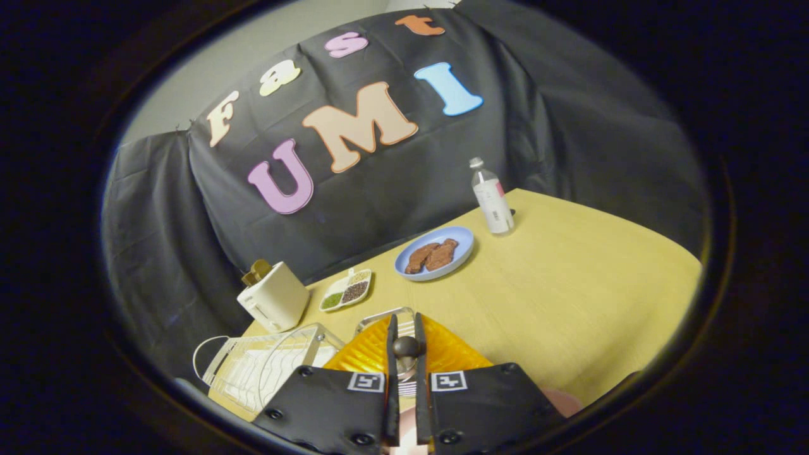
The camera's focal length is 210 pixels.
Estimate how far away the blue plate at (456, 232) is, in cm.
50.3
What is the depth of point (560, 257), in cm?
28.1
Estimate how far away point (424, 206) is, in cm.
77.7
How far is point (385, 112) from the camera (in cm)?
64.4
